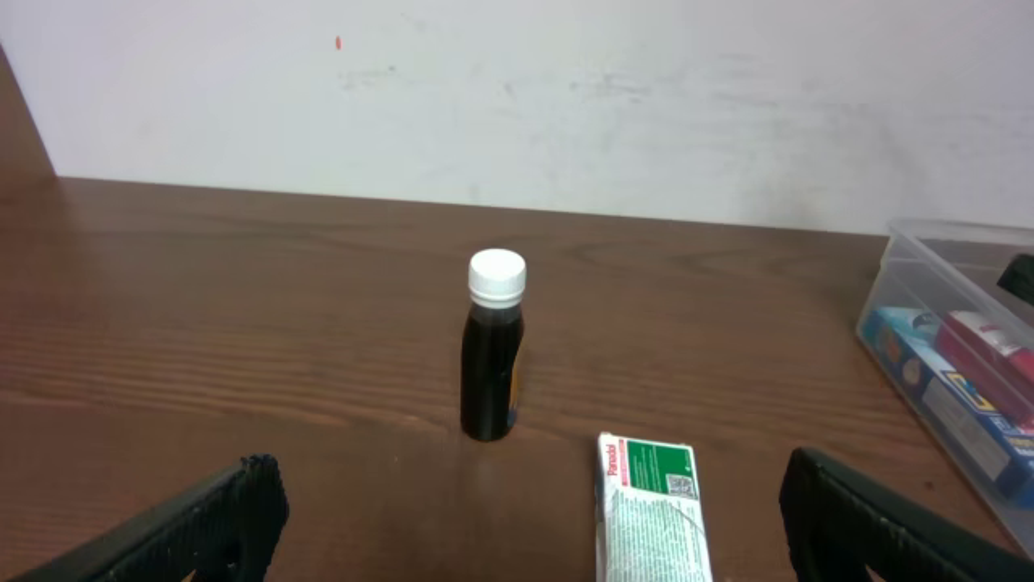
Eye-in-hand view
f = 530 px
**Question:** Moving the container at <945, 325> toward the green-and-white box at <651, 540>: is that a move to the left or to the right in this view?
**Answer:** left

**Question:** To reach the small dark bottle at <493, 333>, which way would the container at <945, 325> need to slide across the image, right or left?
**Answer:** left

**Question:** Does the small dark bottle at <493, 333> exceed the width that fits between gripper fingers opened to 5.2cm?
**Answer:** no

